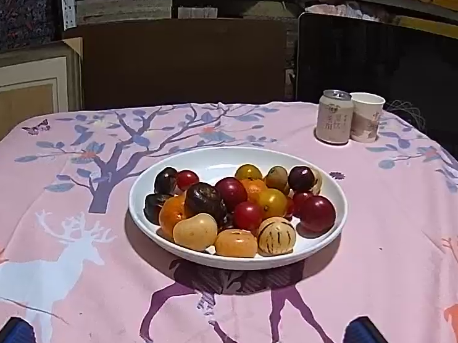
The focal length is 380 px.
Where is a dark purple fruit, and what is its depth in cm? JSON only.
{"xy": [202, 195], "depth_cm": 37.9}
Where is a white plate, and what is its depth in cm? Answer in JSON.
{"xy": [212, 165], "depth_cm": 53.9}
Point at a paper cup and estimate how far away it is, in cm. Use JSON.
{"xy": [366, 106], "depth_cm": 62.0}
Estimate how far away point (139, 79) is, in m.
1.441
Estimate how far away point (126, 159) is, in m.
0.593
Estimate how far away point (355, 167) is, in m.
0.573
